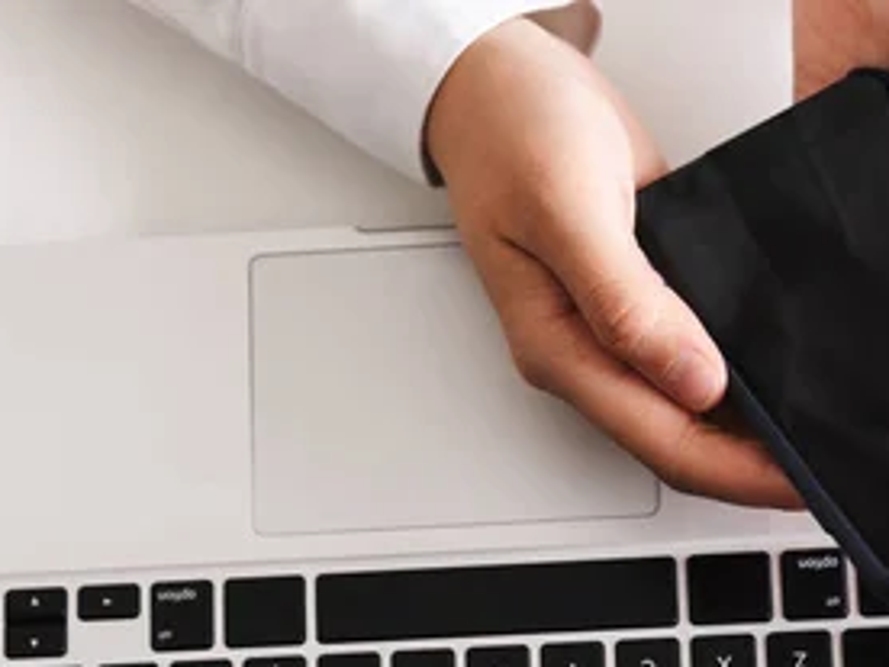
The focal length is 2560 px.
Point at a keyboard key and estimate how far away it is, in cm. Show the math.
Location: (497, 600)
Edges: (320, 610), (674, 591)
Size in the image = √((674 - 320)² + (610 - 591)²) = 355 px
Real size ≈ 8.7 cm
Depth = focal length × real size / size in the image = 2560 × 8.7 / 355 = 62.7 cm
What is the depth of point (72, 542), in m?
0.643
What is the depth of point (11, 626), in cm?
64.0
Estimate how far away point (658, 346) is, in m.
0.595
